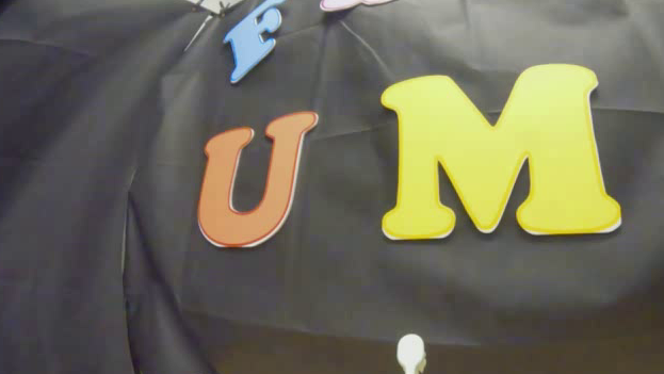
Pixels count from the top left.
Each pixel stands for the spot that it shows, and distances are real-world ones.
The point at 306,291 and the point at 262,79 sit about 613 millimeters from each other.
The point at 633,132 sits 360 millimeters from the camera.
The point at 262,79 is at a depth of 849 millimeters.
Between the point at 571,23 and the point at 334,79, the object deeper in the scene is the point at 334,79.
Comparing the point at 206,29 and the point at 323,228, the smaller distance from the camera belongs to the point at 323,228.
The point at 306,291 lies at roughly 569 millimeters from the camera.
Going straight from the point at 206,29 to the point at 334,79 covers 811 millimeters.
